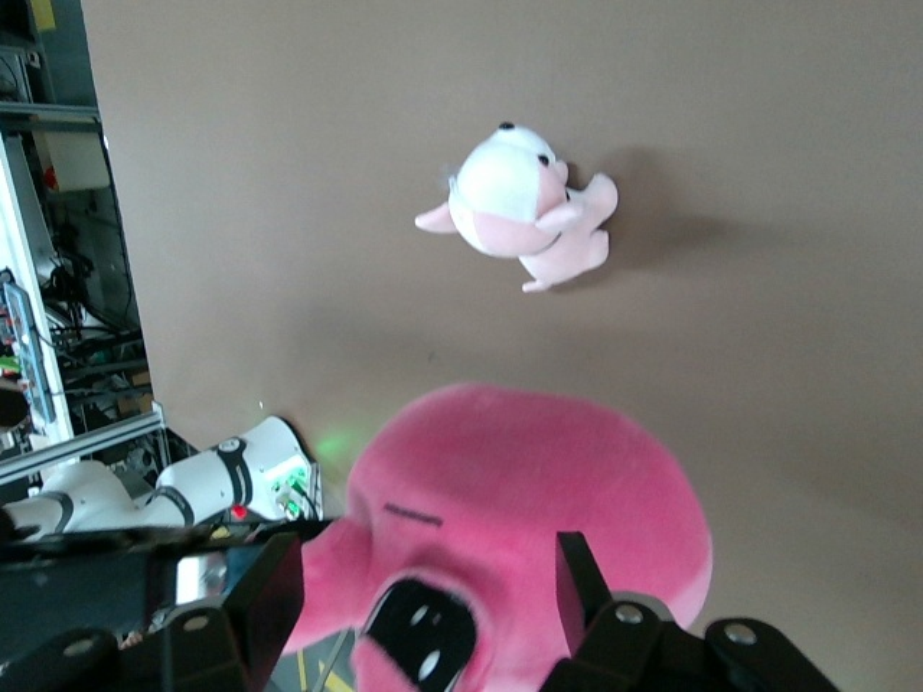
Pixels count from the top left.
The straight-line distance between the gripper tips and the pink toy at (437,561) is 4 millimeters.
